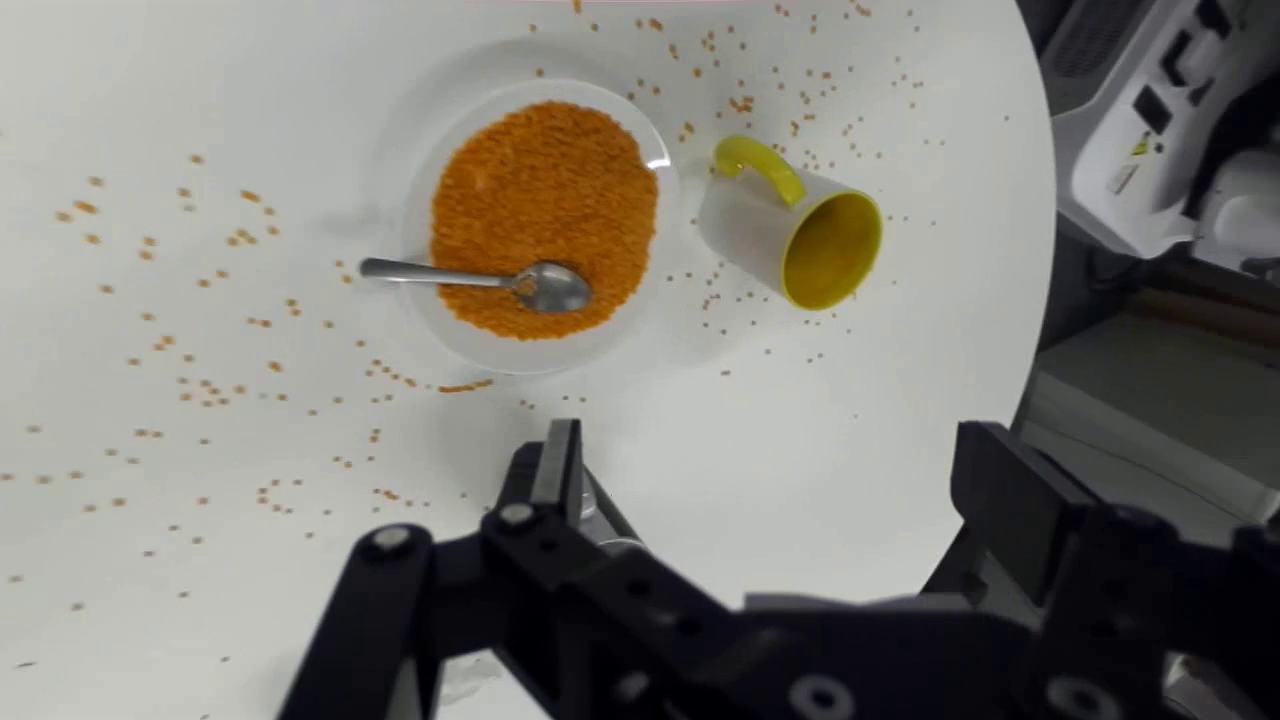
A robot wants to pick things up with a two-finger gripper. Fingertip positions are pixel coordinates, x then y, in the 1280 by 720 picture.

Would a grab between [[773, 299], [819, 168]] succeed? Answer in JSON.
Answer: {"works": true}

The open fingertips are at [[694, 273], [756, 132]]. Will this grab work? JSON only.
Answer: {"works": false, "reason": "slips"}

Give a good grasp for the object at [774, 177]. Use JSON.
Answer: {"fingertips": [[757, 294], [822, 166]]}

